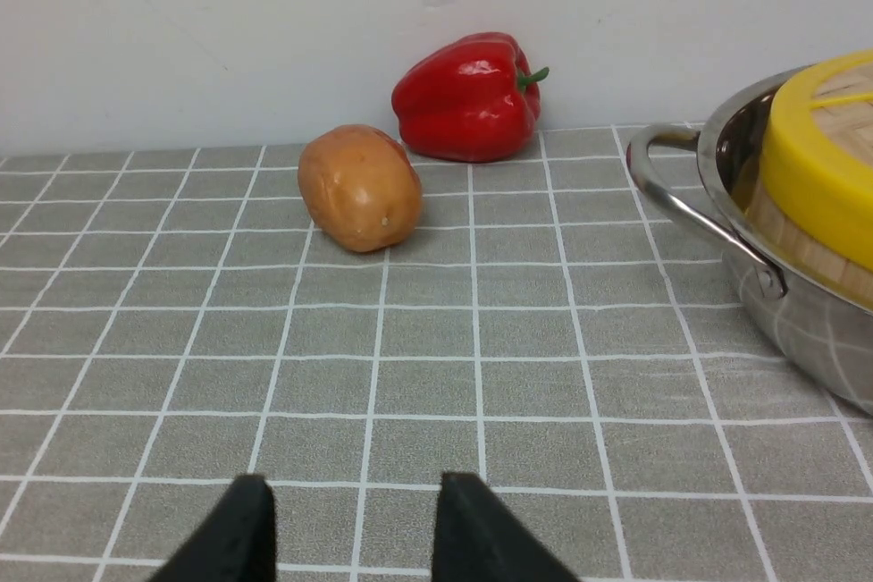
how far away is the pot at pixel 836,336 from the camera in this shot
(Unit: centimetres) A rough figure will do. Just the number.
29
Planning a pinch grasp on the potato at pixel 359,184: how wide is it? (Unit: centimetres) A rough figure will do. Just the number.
6
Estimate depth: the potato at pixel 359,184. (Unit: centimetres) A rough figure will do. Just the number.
41
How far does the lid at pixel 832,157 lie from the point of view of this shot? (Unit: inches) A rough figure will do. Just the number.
12
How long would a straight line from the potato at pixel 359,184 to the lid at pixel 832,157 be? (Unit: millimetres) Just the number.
206
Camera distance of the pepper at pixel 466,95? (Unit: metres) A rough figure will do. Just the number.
0.48
